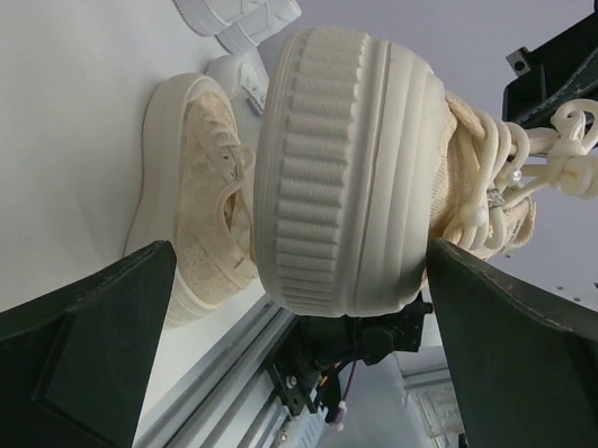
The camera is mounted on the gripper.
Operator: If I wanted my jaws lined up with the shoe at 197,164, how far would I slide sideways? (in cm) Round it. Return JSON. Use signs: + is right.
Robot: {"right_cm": -8}
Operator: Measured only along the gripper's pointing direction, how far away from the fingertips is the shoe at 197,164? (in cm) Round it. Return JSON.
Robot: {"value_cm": 16}
